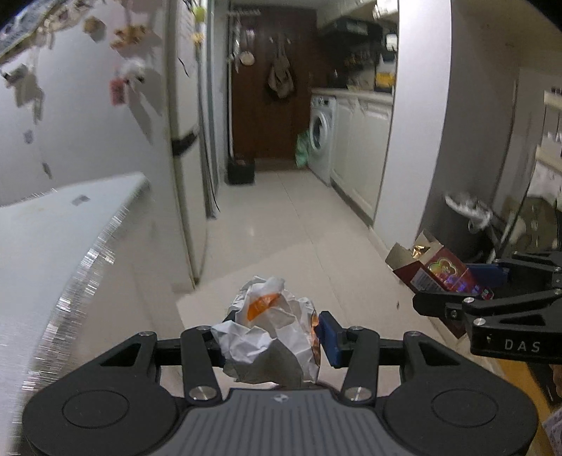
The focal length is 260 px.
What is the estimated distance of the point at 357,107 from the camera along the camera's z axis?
163.6cm

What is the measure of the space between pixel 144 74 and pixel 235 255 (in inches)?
41.11

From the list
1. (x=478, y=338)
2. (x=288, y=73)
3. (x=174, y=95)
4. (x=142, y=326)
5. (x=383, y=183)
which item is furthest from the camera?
(x=288, y=73)

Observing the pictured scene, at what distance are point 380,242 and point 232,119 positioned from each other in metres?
2.083

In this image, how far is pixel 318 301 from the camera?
3.802ft

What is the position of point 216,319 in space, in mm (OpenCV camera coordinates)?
(-276, 387, 1048)

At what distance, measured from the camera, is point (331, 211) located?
77.13 inches

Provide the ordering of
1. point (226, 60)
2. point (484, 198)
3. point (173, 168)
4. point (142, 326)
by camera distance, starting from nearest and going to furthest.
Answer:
point (142, 326)
point (173, 168)
point (484, 198)
point (226, 60)

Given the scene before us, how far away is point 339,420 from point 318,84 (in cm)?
312.9

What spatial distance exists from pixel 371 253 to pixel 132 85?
1.470 metres

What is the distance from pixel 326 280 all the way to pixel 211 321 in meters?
0.596

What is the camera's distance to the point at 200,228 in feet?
4.444

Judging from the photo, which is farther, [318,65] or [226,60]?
[318,65]

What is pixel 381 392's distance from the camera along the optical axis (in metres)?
0.752

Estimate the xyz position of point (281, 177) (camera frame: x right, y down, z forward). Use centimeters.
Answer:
(0.5, -51.4, 260.8)

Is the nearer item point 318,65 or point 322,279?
point 322,279

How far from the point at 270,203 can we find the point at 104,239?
185.0 cm

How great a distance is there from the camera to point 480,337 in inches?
3.56

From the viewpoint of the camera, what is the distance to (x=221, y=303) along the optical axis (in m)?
1.128

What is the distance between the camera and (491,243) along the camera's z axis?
922mm

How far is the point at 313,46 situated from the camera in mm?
2413

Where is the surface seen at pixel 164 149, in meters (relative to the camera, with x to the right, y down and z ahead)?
(-0.414, -0.291, 0.853)

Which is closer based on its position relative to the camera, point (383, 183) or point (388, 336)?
point (388, 336)
